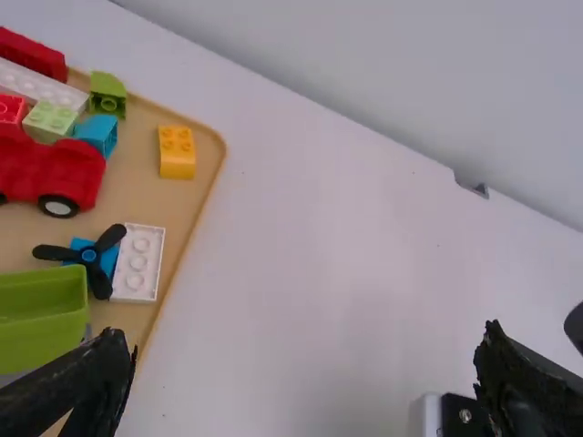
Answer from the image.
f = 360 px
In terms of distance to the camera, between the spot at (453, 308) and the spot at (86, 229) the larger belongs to the spot at (453, 308).
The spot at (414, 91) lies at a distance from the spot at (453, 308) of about 30.2 cm.
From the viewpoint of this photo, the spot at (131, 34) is 43.3 cm away.
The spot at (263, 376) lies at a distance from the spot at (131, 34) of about 42.4 cm.
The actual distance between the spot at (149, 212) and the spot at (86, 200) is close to 5.1 cm.
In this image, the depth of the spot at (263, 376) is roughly 28.3 cm.
